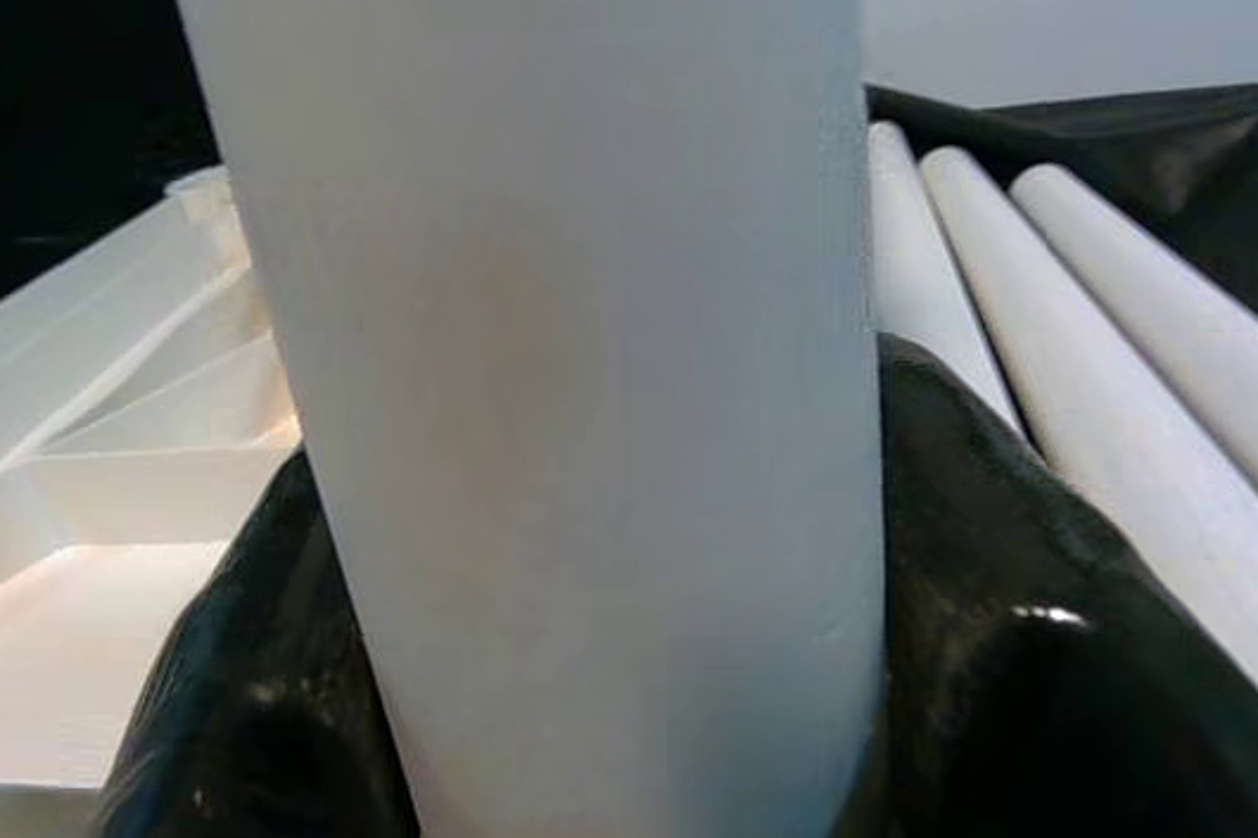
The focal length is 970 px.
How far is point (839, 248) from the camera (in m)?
0.057
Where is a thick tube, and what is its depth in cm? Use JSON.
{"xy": [566, 471], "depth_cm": 5.3}
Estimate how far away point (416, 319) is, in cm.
5.3
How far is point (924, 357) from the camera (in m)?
0.074
